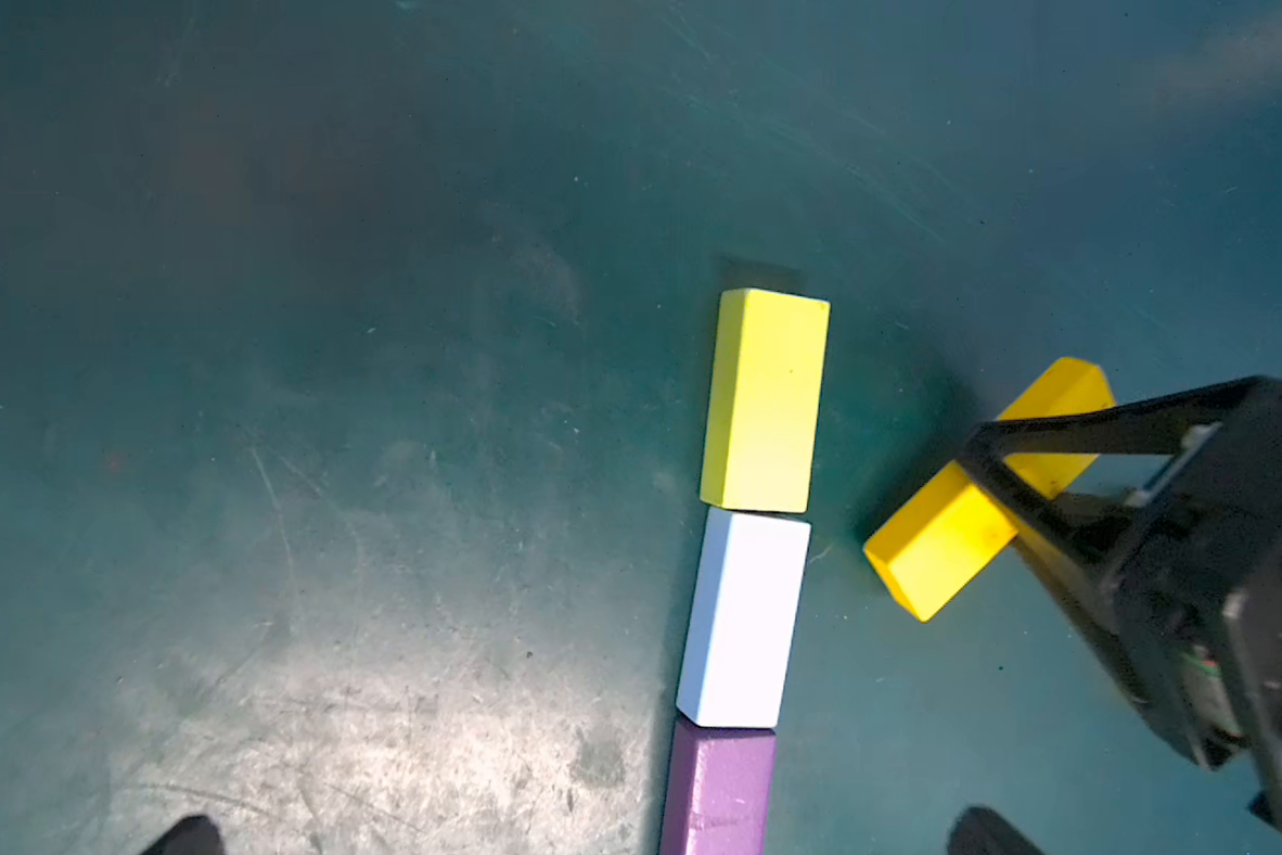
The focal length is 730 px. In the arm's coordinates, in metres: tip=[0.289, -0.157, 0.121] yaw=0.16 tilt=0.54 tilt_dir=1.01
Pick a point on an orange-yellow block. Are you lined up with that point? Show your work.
Orange-yellow block: pixel (940, 550)
Going straight down, the gripper lands at: (439, 564)
Error right in the picture ≈ 0.147 m
Error up in the picture ≈ -0.005 m
Picture right, in the arm's axes = (cos(yaw), sin(yaw)) = (cos(0.16), sin(0.16)) = (0.987, 0.159)
Picture up, in the arm's axes = (-sin(yaw), cos(yaw)) = (-0.159, 0.987)
Move = error right * picture right + error up * picture up = 0.147 * (0.987, 0.159) + (-0.005) * (-0.159, 0.987) = (0.146, 0.018) m
New position = tip + move = (0.289, -0.157) + (0.146, 0.018) = (0.435, -0.139) m
Length of the move = sqrt(0.146^2 + 0.018^2) = 0.147 m
Lined up (within 0.02 m)? 0.147 >= 0.02, so no
